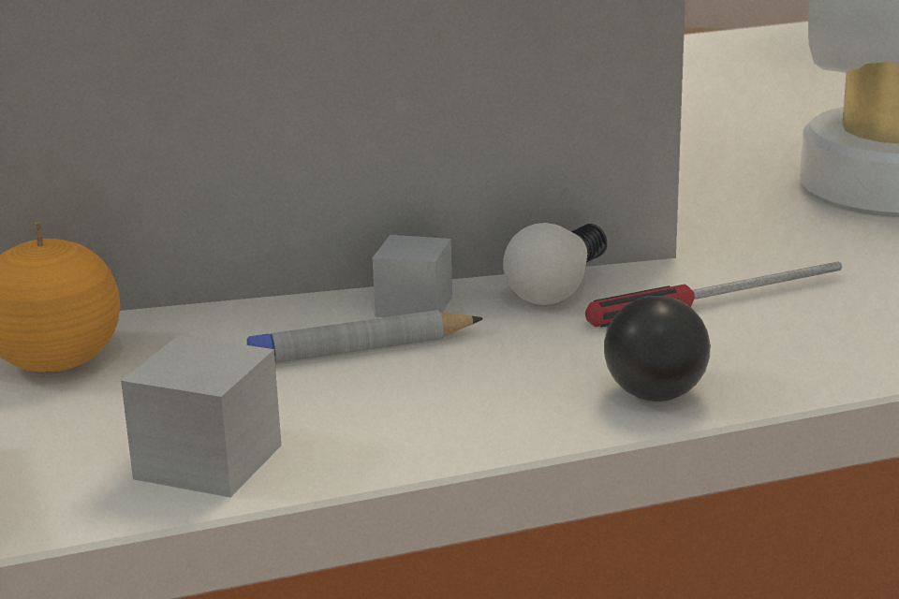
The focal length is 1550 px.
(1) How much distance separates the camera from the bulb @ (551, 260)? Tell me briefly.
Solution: The camera is 70.1 cm from the bulb @ (551, 260).
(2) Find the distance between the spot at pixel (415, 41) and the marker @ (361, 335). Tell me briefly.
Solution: roughly 13.8 cm
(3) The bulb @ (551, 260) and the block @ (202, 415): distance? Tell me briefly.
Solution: I get 20.4 cm.
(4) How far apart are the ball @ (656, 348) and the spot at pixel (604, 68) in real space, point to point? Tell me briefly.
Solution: Looks like 17.6 cm.
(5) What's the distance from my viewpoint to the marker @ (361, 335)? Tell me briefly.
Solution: About 67.5 cm from the camera.
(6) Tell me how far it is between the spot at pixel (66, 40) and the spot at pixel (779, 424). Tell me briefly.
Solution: About 34.5 cm.
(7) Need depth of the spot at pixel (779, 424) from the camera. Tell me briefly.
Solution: Close to 61.6 cm.
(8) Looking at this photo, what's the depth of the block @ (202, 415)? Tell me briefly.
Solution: Looks like 56.0 cm.
